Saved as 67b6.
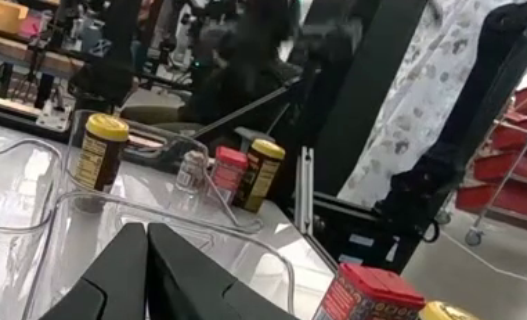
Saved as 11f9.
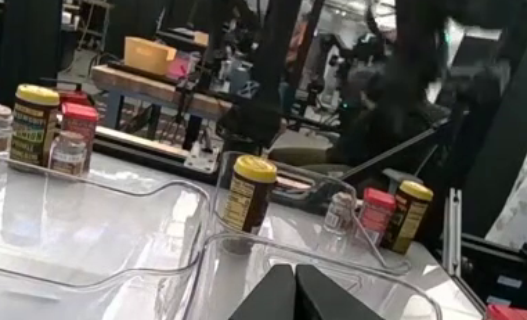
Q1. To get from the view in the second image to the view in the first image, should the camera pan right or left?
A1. right

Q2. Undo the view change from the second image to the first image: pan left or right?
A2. left

